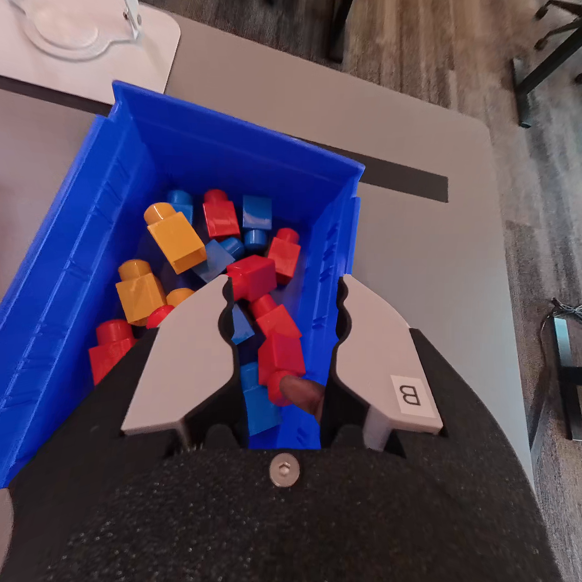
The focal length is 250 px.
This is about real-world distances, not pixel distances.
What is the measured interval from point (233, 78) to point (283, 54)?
9.8cm

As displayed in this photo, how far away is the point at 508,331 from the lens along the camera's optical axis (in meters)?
0.351

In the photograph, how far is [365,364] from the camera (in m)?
0.078

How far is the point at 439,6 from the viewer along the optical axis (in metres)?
1.770

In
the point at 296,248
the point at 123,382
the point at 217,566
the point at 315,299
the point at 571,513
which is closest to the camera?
the point at 217,566

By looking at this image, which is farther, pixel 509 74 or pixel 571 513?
pixel 509 74

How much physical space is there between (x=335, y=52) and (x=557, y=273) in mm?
1703

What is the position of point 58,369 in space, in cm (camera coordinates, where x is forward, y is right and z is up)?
(18.9, -17.4, -5.9)

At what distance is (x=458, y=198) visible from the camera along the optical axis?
1.290 feet

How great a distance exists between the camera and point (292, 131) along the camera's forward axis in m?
0.352

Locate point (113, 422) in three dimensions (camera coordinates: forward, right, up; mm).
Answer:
(61, -43, -32)

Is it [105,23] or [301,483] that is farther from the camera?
[105,23]

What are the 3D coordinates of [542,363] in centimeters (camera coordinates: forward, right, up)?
(123.2, 121.1, -34.8)

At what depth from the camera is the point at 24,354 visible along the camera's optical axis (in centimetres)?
16.0

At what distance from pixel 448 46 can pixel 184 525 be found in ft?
8.311

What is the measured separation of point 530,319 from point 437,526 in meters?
1.711

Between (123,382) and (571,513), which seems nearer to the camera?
(123,382)

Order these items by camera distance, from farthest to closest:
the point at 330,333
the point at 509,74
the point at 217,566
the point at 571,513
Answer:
the point at 509,74 → the point at 571,513 → the point at 330,333 → the point at 217,566

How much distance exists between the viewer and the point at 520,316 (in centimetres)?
127.3

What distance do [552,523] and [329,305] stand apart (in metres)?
1.630

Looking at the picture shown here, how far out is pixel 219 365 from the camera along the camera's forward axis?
76 millimetres

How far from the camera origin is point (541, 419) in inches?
45.28

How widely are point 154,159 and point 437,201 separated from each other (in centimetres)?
37.7
